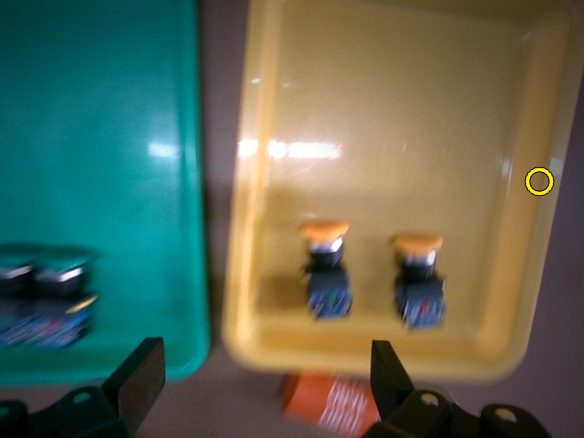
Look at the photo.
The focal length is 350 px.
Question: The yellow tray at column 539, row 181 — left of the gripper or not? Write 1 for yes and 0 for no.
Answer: 0

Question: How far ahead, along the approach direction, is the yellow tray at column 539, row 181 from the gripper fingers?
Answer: Around 14.5 cm to go.

